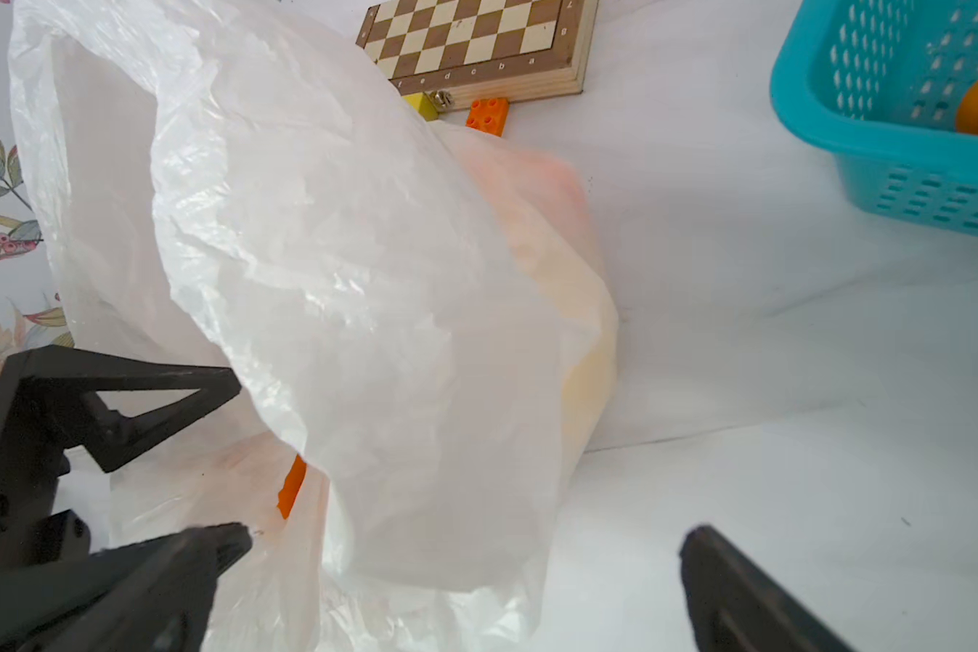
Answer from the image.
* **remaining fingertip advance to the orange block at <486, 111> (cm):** 36.1
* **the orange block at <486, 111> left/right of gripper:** right
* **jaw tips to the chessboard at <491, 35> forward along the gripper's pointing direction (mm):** 389
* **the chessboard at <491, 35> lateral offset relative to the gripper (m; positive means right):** 0.047
